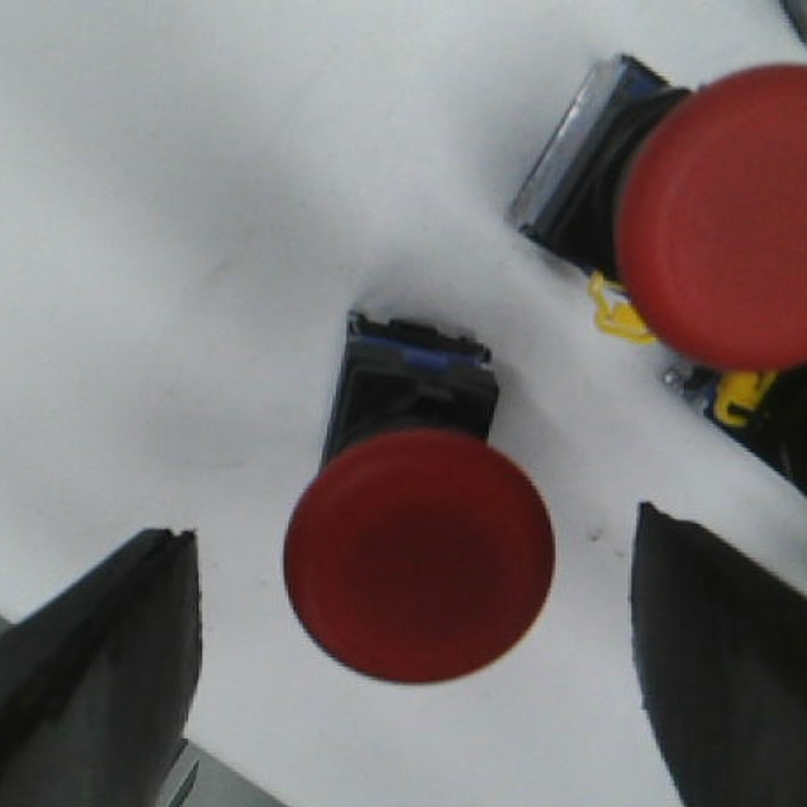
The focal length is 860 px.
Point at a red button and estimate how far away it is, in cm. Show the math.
Position in the image: (419, 544)
Edge pixels: (285, 555), (552, 555)
Span in pixels = 552 - 285 = 267 px
Real span ~ 3.8 cm
Distance = focal length * real span / span in pixels = 860 * 3.8 / 267 = 12.2 cm
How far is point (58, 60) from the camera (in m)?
0.166
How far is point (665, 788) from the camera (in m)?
0.230
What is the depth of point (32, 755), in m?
0.070
